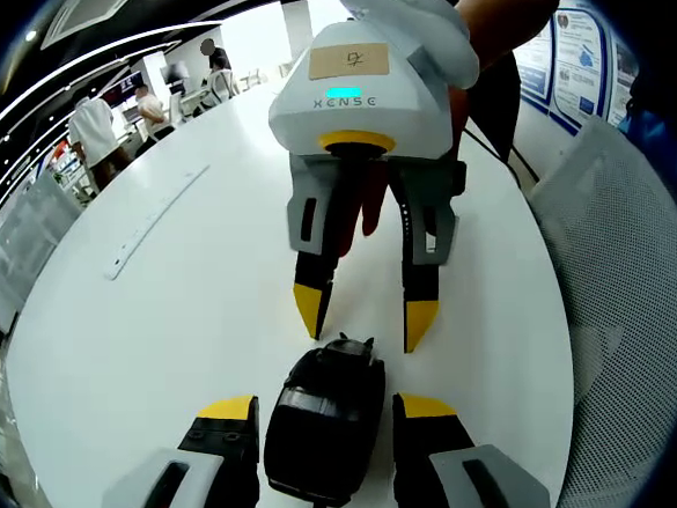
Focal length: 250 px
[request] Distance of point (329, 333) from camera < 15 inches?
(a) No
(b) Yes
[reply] b
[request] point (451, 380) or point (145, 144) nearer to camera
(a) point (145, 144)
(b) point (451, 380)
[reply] b
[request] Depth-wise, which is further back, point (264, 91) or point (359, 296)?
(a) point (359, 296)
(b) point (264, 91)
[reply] b
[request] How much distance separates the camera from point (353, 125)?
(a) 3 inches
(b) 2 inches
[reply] a
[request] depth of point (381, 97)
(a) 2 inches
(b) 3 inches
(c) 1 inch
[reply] b
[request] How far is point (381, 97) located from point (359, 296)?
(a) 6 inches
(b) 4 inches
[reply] a
